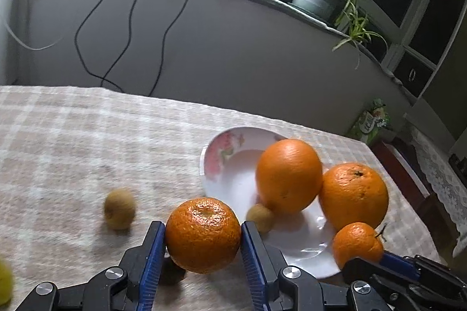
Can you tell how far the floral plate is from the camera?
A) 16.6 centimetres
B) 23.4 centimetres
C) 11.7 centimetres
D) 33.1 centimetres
B)
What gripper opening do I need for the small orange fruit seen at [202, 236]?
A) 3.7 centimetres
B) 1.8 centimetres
A)
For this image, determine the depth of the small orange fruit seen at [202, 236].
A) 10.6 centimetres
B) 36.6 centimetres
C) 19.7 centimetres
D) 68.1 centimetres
A)
